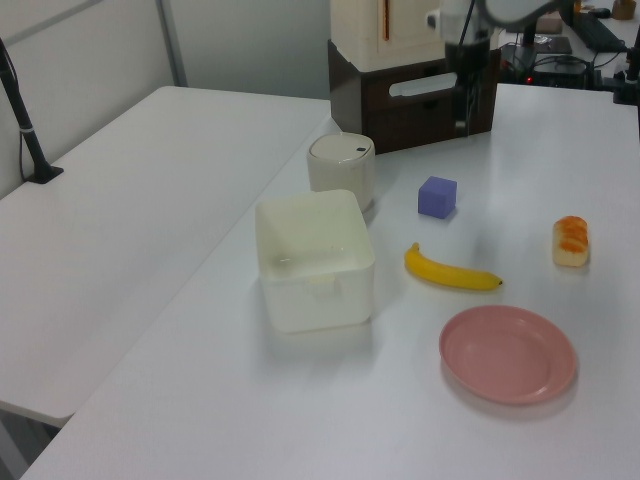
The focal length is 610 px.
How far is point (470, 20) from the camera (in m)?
0.969
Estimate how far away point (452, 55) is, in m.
1.028
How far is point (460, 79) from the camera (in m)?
1.044
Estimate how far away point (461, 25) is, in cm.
97.7
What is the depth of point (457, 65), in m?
1.032
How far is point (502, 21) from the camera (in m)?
0.866
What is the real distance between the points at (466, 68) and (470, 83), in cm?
3.0
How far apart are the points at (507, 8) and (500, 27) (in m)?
0.040
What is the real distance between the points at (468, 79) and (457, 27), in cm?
9.5
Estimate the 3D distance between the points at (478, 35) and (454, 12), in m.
0.055
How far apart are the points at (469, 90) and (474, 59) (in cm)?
5.5
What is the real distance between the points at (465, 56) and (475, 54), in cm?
1.6
